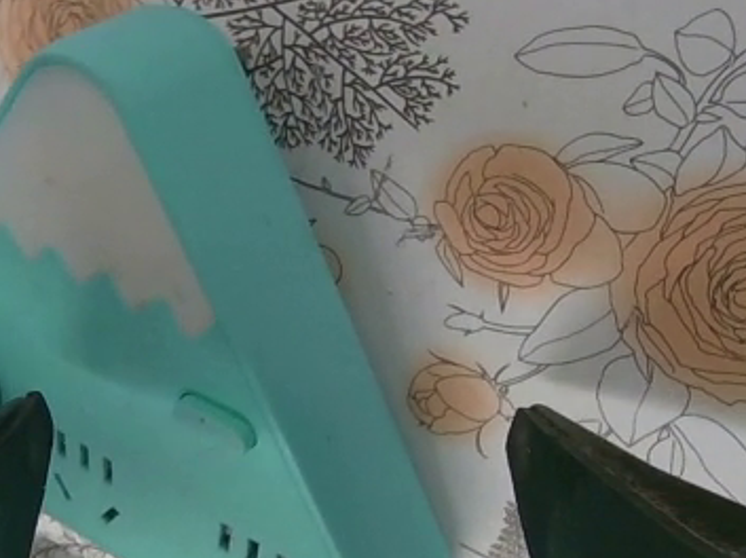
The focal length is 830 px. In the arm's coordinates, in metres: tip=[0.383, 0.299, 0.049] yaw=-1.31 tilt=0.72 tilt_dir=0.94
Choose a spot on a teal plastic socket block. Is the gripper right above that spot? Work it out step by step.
Teal plastic socket block: at (121, 263)
Where the gripper would land: (277, 418)
Offset right in the image ≈ -0.022 m
Offset up in the image ≈ 0.030 m
Image right, in the arm's axes = (cos(yaw), sin(yaw)) = (cos(-1.31), sin(-1.31)) = (0.258, -0.966)
Image up, in the arm's axes = (-sin(yaw), cos(yaw)) = (0.966, 0.258)
Move = offset right × image right + offset up × image up = -0.022 × (0.258, -0.966) + 0.030 × (0.966, 0.258) = (0.023, 0.029) m
Goal = tip + move = (0.383, 0.299) + (0.023, 0.029) = (0.406, 0.328) m
Length of the move = √(0.023² + 0.029²) = 0.037 m
Lined up (within 0.02 m)? 0.037 ≥ 0.02, so no
